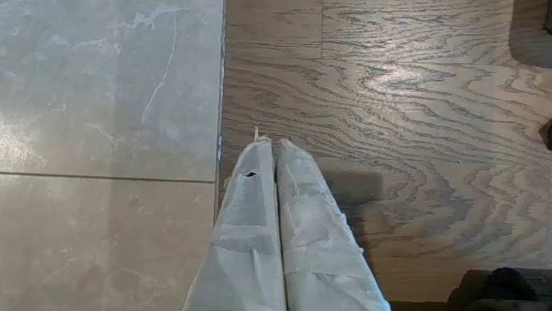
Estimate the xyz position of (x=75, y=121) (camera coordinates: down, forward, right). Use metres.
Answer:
(-0.046, 0.583, -0.268)

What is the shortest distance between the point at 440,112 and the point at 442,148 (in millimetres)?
47

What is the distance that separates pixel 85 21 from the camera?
0.593 m

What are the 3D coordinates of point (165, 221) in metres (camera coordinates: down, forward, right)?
(0.088, 0.584, -0.146)

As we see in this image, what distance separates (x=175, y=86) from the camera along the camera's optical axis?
1.959 feet

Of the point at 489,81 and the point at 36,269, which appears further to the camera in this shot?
the point at 489,81

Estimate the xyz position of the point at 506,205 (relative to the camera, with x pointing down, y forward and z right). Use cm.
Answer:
(6.7, 61.9, 30.5)

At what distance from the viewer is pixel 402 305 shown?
609mm

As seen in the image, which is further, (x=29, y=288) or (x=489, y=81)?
(x=489, y=81)

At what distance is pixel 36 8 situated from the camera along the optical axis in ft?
1.931

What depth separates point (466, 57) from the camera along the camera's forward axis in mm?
624

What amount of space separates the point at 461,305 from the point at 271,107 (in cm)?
36.4

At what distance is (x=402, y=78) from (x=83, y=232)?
47.1 centimetres

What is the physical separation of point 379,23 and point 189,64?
0.847 feet

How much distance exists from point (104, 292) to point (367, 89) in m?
0.443

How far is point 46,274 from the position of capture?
1.866 feet

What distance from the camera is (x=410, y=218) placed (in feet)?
2.005

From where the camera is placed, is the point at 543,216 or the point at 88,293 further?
the point at 543,216

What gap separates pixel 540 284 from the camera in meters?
0.508

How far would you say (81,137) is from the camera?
582 mm

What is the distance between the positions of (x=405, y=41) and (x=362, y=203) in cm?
22.3
